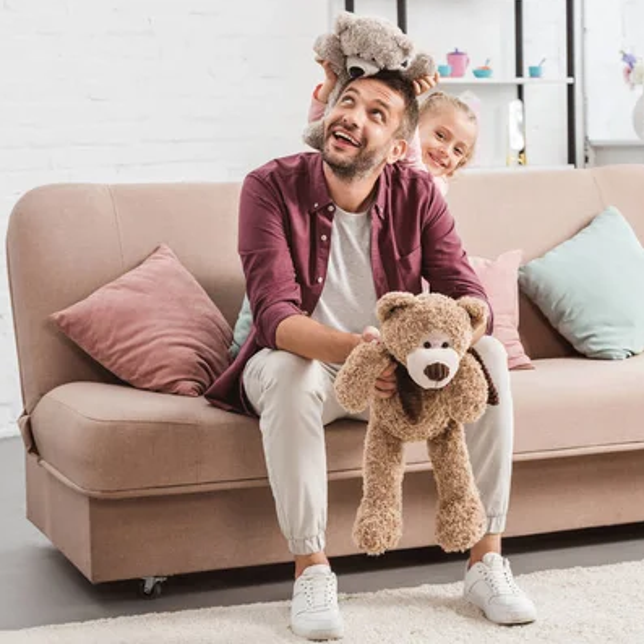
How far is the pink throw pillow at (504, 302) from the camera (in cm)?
322.9
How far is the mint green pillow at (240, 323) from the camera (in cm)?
293.4
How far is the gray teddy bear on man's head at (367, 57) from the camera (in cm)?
263.7
